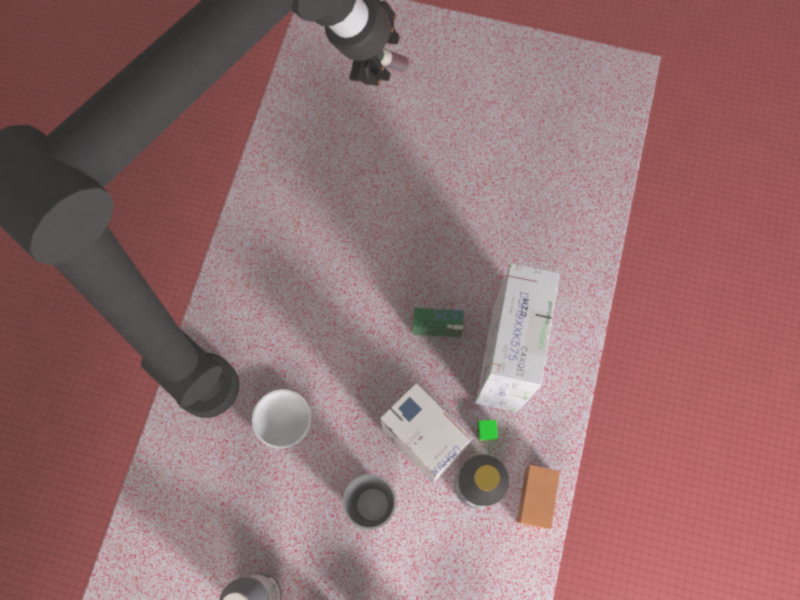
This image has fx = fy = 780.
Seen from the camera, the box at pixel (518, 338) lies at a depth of 93.8cm.
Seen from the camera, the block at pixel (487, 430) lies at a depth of 109.2cm.
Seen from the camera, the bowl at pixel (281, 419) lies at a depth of 112.0cm.
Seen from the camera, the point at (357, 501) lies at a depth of 108.4cm.
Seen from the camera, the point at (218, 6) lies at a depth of 61.1cm.
